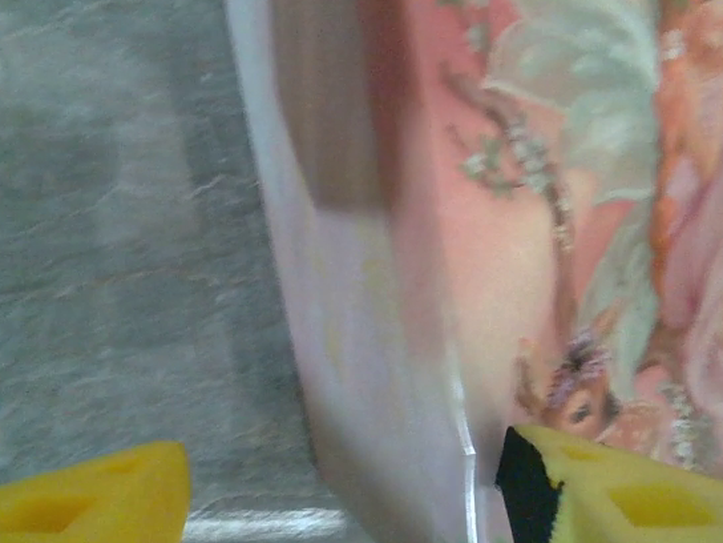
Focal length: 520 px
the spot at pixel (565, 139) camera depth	9cm
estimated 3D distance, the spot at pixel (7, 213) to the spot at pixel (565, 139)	12cm
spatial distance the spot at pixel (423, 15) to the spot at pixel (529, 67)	2cm
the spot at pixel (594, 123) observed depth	9cm
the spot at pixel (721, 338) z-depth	13cm
